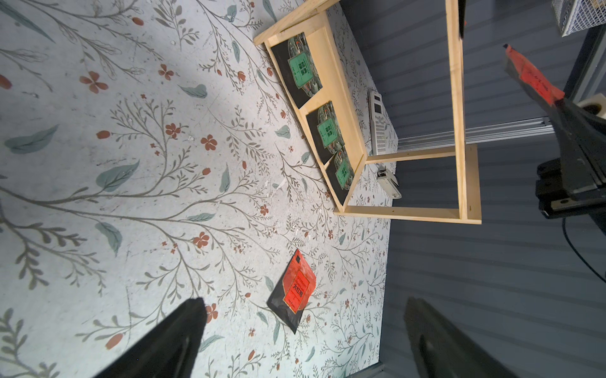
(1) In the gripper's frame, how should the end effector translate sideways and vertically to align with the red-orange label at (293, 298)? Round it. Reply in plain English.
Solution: Shift 0.01 m to the left and 0.20 m down.
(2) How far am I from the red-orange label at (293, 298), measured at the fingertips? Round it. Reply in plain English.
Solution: 0.25 m in a straight line.
